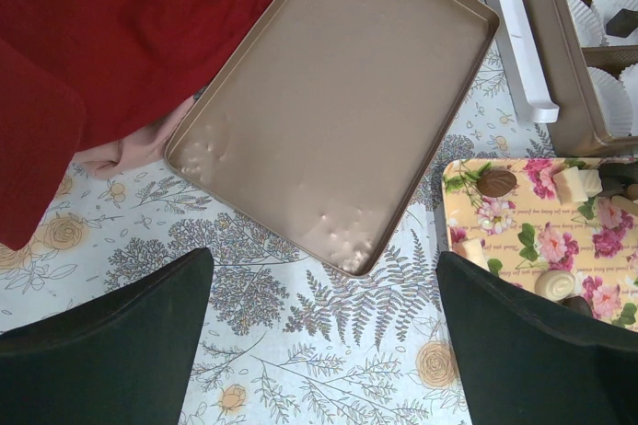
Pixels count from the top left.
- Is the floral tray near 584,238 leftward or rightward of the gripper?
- Right
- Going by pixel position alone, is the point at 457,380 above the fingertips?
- No
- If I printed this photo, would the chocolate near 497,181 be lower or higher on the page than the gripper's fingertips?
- Higher
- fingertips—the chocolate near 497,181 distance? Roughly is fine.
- Around 28 centimeters
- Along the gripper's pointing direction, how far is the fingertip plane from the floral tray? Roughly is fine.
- Around 15 centimeters
